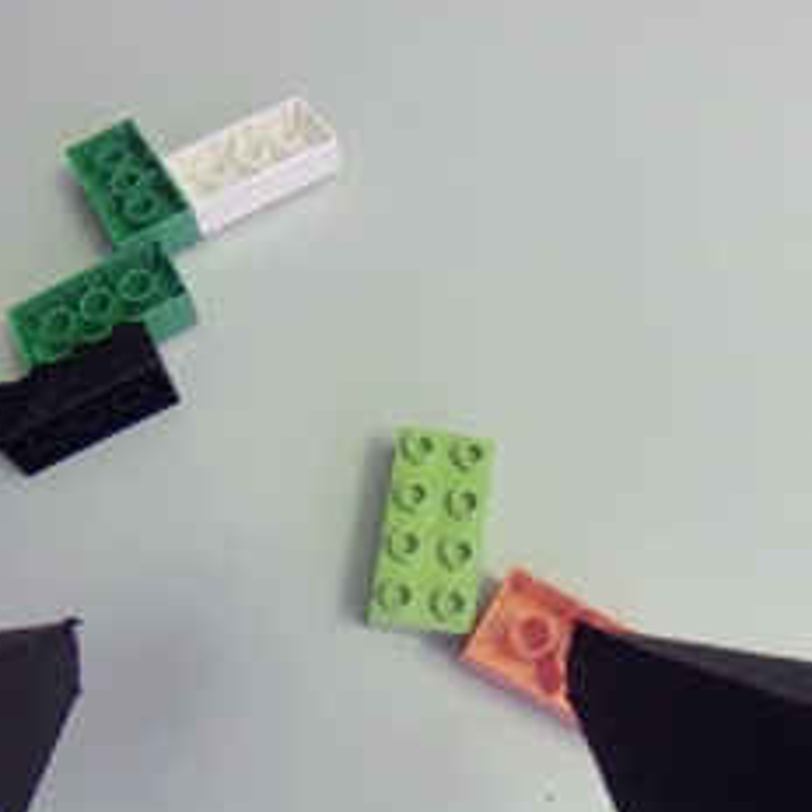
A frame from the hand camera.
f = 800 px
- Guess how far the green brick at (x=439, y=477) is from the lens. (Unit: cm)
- About 24.6cm.
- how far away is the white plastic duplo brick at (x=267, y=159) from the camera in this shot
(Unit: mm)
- About 303mm.
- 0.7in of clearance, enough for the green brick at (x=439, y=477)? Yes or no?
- No.
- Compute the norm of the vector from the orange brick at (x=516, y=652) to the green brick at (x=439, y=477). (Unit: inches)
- About 2.3in.
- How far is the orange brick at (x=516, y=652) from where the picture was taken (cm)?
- About 22.7cm.
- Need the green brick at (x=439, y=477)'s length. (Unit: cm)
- About 6.1cm.
